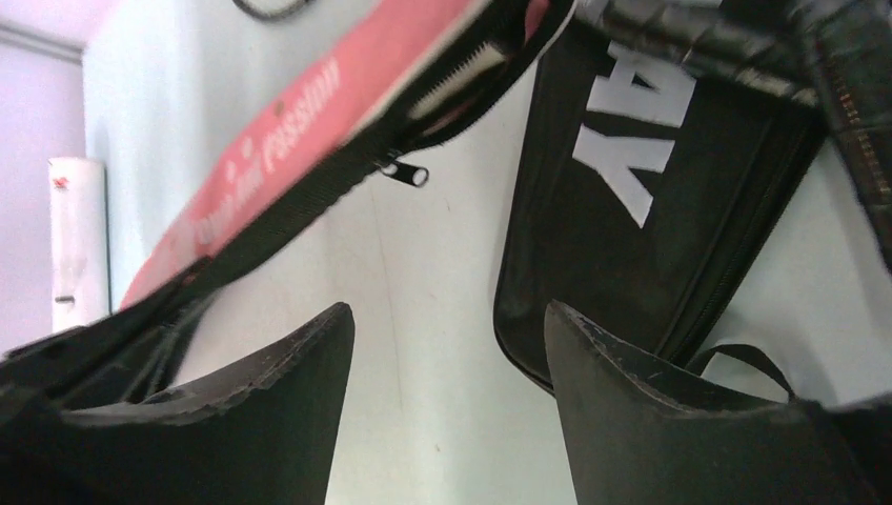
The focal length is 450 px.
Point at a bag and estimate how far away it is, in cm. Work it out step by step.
Position in the image: (667, 157)
Endpoints: (516, 188), (744, 273)
Size in pixels = √((744 - 516)² + (273 - 188)²) = 243 px
Actual size ≈ 12.1 cm
Distance = focal length · actual size / size in pixels = 450 · 12.1 / 243 = 22.4 cm
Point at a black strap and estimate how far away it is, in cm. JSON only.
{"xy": [742, 351], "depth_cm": 19.8}
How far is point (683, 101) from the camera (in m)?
0.218
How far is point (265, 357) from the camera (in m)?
0.096
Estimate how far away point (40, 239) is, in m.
0.737
